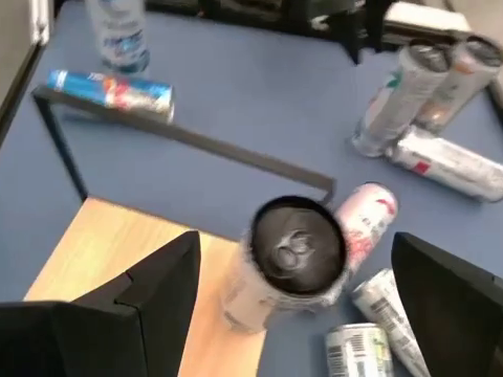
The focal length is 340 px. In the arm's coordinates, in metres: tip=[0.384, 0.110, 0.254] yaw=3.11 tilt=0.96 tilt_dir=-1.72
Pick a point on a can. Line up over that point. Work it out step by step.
Can: at (290, 251)
Spot straight below the gripper: (239, 348)
Offset right in the picture ≈ 0.009 m
Offset up in the picture ≈ 0.021 m
Picture right, in the arm's axes = (cos(yaw), sin(yaw)) = (cos(3.11), sin(3.11)) = (-1.000, 0.032)
Picture up, in the arm's axes = (-sin(yaw), cos(yaw)) = (-0.032, -1.000)
Move = offset right * picture right + offset up * picture up = 0.009 * (-1.000, 0.032) + 0.021 * (-0.032, -1.000) = (-0.010, -0.021) m
New position = tip + move = (0.384, 0.110) + (-0.010, -0.021) = (0.374, 0.089) m
Distance to move = sqrt((-0.010)^2 + (-0.021)^2) = 0.023 m
Already lined up (within 0.02 m)? 0.023 >= 0.02, so no
